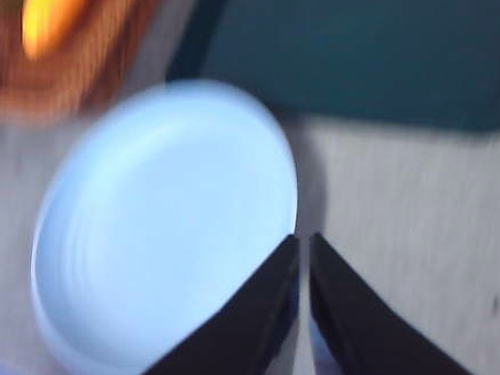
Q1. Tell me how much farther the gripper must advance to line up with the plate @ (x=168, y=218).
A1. 0.209 m

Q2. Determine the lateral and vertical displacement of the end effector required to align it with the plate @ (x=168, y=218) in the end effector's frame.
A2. left: 0.094 m; down: 0.120 m

